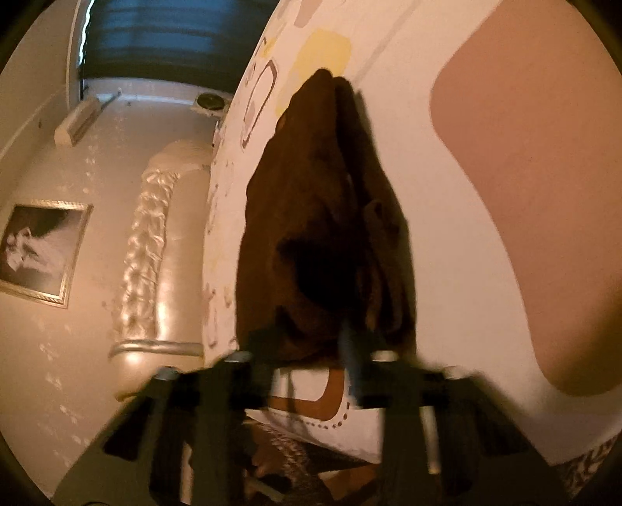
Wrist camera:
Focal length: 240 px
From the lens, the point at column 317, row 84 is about 168 millimetres away.
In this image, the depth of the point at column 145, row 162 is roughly 1634 millimetres.
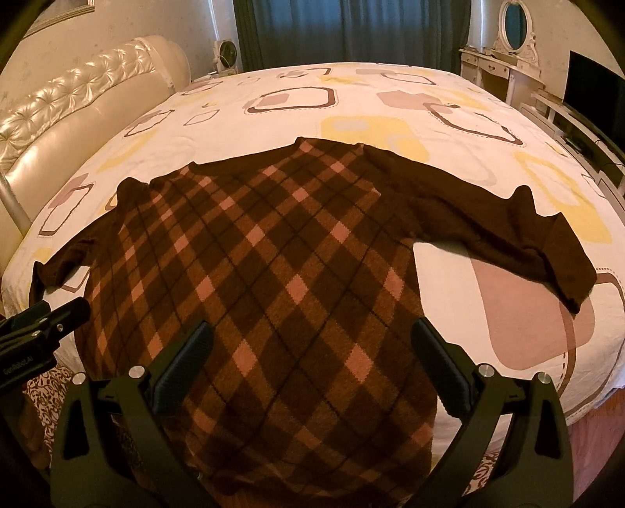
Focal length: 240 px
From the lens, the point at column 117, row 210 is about 295 millimetres away.
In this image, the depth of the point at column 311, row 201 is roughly 260 millimetres.
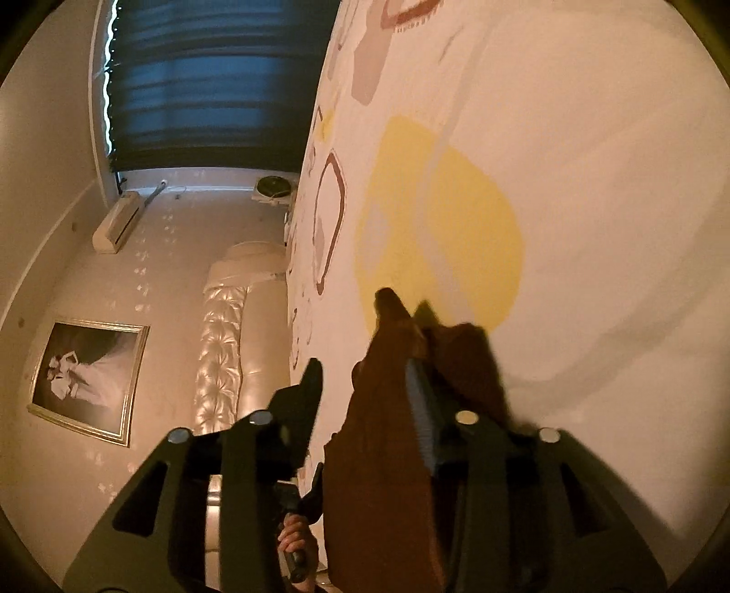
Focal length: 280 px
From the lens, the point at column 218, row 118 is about 2081 millimetres away.
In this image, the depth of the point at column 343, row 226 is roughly 304 millimetres.
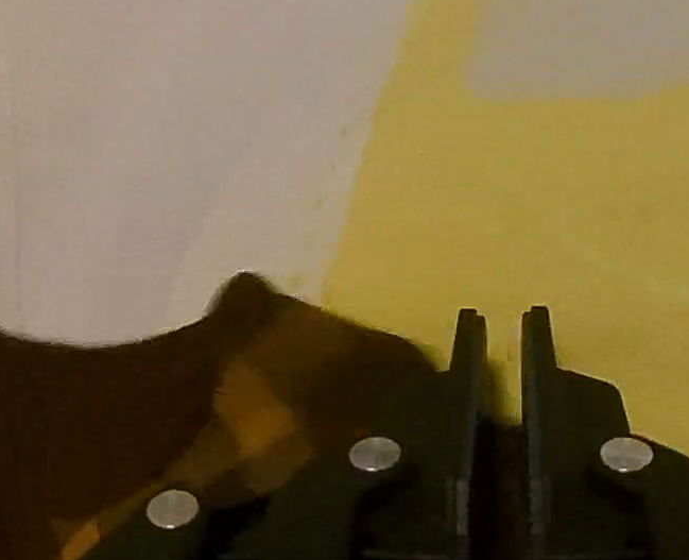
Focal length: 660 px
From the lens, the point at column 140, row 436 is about 176 millimetres away.
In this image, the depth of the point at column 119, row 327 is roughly 211 millimetres.
